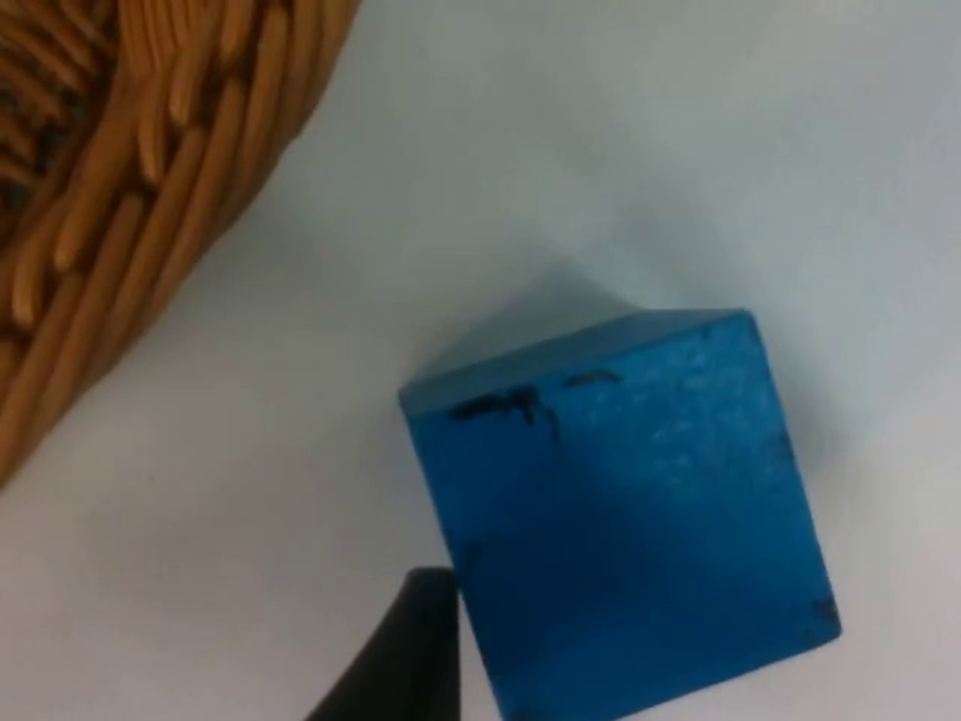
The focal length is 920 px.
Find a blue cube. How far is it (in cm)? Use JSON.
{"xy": [622, 520], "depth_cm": 12.6}
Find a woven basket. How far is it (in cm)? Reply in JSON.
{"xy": [135, 194], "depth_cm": 10.3}
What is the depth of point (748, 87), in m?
0.175
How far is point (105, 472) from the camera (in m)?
0.166
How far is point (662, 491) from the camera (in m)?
0.126
